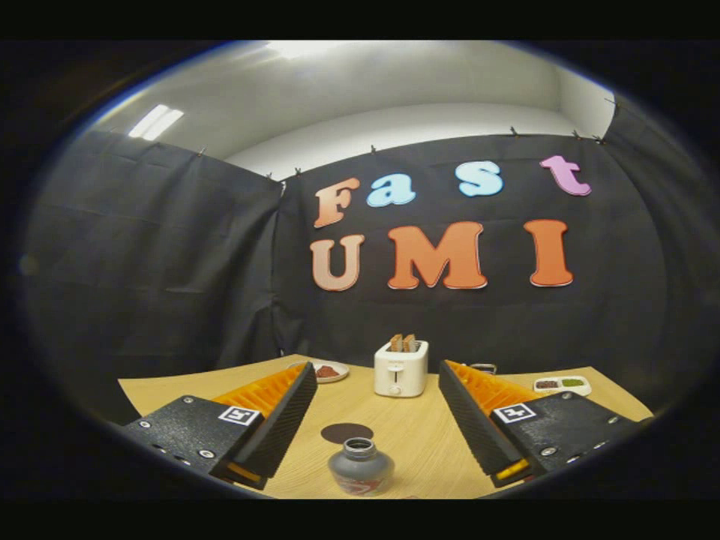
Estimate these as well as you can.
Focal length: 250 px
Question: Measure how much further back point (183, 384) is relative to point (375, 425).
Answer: roughly 0.082 m

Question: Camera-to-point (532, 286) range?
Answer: roughly 0.714 m

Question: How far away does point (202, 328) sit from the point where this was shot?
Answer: roughly 0.857 m

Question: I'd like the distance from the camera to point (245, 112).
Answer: roughly 1.389 m

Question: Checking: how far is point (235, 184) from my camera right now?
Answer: roughly 1.082 m

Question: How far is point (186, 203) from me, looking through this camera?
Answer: roughly 0.851 m

